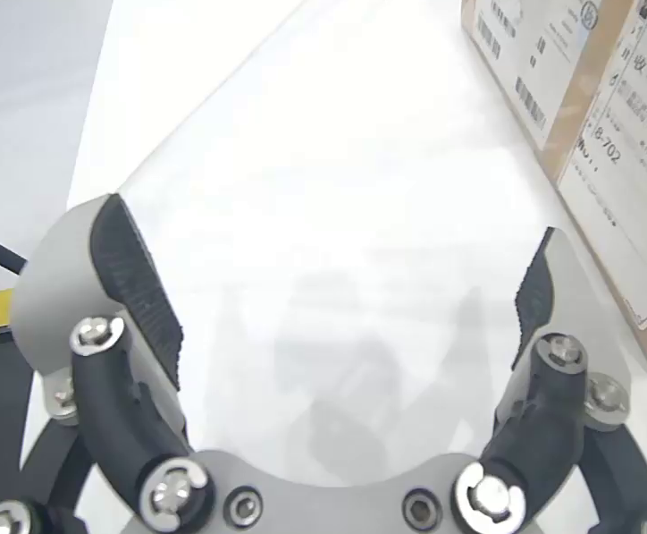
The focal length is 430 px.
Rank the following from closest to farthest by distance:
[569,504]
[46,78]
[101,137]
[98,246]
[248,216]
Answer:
[98,246]
[569,504]
[248,216]
[101,137]
[46,78]

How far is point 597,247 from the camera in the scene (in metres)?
0.18

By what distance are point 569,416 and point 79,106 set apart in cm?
144.5

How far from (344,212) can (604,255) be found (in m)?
0.12

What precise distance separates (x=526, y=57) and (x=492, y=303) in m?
0.12

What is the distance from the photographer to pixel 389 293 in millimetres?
202

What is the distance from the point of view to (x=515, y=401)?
0.08 m

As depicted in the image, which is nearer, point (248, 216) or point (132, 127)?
point (248, 216)

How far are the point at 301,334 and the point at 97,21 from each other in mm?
1662

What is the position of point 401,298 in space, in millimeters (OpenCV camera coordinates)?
(36, 14, 200)

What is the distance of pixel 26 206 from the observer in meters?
1.07

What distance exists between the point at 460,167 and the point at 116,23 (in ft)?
0.99

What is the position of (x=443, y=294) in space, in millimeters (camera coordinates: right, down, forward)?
(55, 12, 198)

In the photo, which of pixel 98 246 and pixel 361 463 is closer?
pixel 98 246

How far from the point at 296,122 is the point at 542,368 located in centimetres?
21.1

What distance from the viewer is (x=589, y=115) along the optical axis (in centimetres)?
15.9

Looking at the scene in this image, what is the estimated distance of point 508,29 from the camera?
20.0cm

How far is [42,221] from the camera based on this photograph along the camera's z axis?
1.04 meters

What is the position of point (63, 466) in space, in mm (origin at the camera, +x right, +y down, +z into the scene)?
(-48, 37, 83)

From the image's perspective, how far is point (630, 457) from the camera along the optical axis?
0.257ft

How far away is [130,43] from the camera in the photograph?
0.31 metres

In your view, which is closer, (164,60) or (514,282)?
(514,282)

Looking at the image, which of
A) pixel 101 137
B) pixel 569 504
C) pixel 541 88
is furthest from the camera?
pixel 101 137
